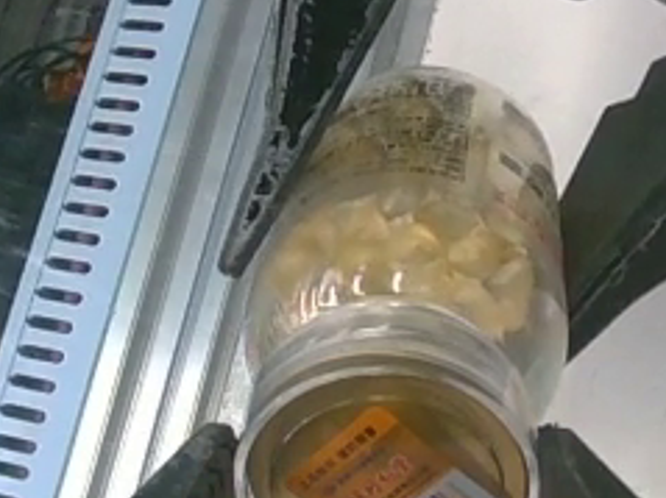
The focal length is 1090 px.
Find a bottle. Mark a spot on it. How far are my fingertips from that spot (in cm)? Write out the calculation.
Where the fingertips would meet: pixel (392, 453), depth ≈ 14.9 cm
Bottle: pixel (408, 287), depth ≈ 14.8 cm
Forward = object depth - fingertip depth = 14.8 - 14.9 = -0.1 cm
Right of the fingertips ≈ 0.2 cm
Down from the fingertips ≈ -2.3 cm
Straight-line distance = √(forward² + right² + down²) = √((-0.1)² + 0.2² + (-2.3)²) = 2.3 cm
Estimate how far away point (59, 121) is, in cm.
40.8
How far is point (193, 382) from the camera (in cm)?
37.0
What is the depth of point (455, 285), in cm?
15.1
